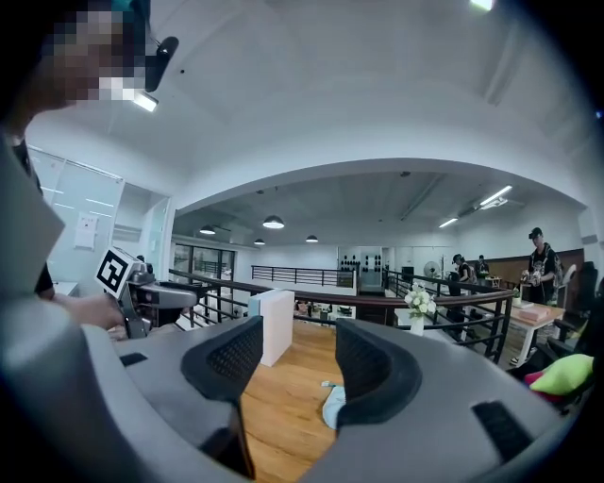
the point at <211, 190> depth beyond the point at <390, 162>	0.768 meters
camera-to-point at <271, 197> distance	4.461 meters
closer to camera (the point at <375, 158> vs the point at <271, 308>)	the point at <271, 308>
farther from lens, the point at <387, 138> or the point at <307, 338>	the point at <387, 138>
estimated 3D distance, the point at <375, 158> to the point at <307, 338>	1.491 meters
